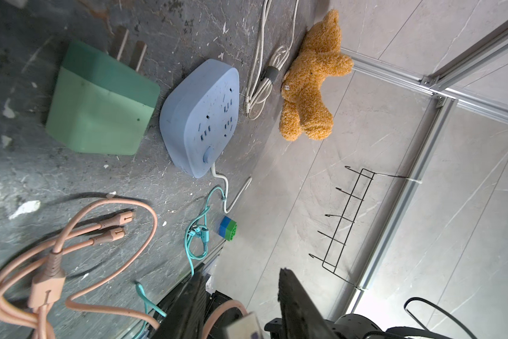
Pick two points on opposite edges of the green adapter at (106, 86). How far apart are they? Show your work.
Physical span ≈ 6.7 cm
Edges: (91, 153), (121, 27)
Span in pixels = √((121 − 91)² + (153 − 27)²) = 130 px
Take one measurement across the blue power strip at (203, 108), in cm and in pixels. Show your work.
Physical span ≈ 10.3 cm
Edges: (172, 162), (230, 65)
Span in pixels = √((230 − 172)² + (162 − 65)²) = 113 px
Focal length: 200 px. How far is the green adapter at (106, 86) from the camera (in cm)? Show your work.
Depth = focal length × physical span ÷ span in pixels = 200 × 6.7 ÷ 130 = 10.3 cm
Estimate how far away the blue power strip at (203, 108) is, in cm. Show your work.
Depth = focal length × physical span ÷ span in pixels = 200 × 10.3 ÷ 113 = 18.2 cm
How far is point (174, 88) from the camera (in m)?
0.174
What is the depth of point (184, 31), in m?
0.157
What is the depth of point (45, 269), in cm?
11.7
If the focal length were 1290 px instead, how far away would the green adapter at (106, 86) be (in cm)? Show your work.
Depth = focal length × physical span ÷ span in pixels = 1290 × 6.7 ÷ 130 = 66.5 cm
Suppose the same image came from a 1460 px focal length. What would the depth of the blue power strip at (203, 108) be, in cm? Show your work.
Depth = focal length × physical span ÷ span in pixels = 1460 × 10.3 ÷ 113 = 133.1 cm
